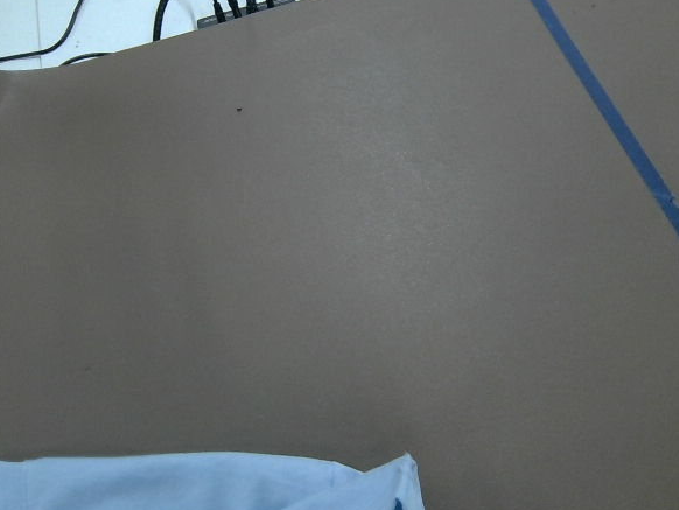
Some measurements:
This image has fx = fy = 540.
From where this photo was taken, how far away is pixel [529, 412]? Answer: 25.9 cm
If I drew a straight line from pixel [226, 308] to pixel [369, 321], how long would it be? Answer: 7.7 cm
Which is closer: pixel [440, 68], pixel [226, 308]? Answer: pixel [226, 308]
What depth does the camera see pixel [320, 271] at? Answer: 29.7 cm
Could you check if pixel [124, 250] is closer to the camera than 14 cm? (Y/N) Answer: N
